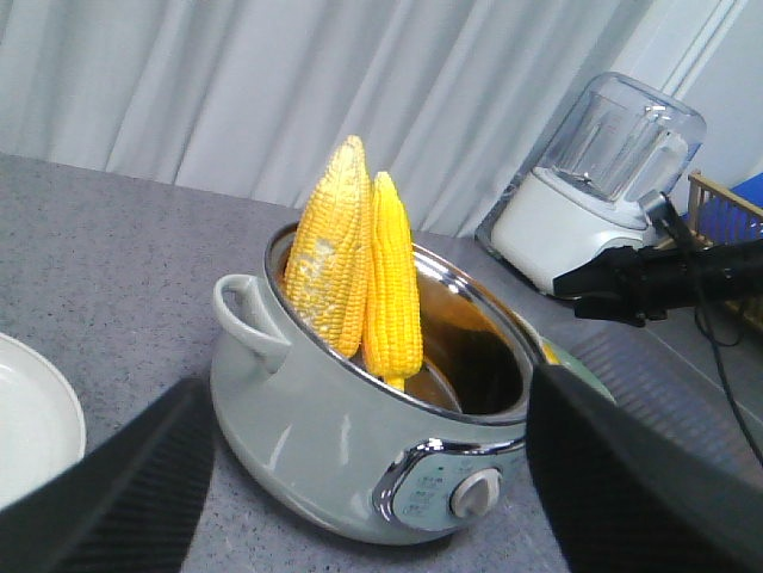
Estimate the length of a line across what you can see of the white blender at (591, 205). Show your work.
Actual span ≈ 35.8 cm
Endpoints: (536, 286), (668, 95)
Apparent span = sqrt((668 - 536)^2 + (286 - 95)^2) = 232 px
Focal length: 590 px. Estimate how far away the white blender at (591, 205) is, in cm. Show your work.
Distance from the camera = focal length * actual span / apparent span = 590 * 35.8 / 232 = 91.0 cm
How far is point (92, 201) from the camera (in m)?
0.639
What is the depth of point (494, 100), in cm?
93.5
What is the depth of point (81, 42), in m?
0.625
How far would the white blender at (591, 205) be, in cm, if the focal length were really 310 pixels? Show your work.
Distance from the camera = focal length * actual span / apparent span = 310 * 35.8 / 232 = 47.8 cm
